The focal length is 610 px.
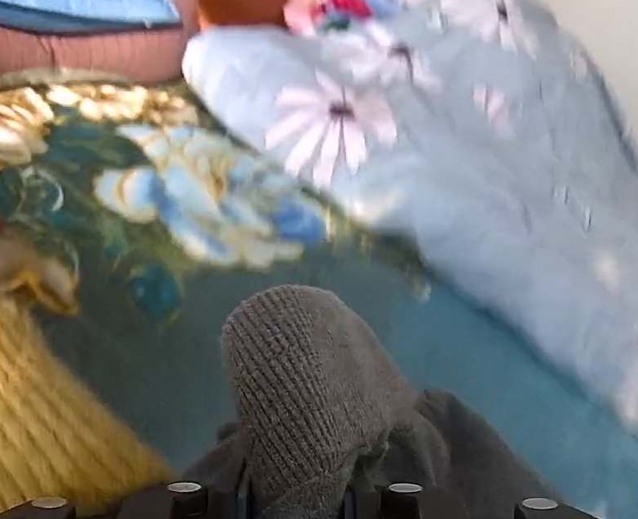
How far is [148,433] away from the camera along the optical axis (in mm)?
256

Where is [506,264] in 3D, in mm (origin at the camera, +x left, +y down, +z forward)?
(-150, 2, 479)

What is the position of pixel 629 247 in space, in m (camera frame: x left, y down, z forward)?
(-0.368, -0.021, 0.665)

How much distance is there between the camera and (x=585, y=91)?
45.25 inches

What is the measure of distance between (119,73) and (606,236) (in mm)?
543

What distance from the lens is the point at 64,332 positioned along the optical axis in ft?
0.95

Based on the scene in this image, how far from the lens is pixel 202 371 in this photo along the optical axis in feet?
1.01

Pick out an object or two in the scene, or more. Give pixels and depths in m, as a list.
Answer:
- dark grey knitted garment [301, 407]: 0.114 m

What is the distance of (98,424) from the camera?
122 mm

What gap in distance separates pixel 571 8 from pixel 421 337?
1488 mm

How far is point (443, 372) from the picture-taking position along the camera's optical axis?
0.40 meters

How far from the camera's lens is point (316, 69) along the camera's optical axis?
612mm

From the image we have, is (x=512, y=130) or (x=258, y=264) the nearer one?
(x=258, y=264)

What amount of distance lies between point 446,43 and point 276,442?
0.83 m

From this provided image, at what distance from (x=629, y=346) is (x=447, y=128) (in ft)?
0.99

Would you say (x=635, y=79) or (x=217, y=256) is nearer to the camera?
(x=217, y=256)

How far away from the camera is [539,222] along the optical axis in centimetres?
53.6

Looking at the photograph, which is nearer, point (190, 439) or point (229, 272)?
point (190, 439)
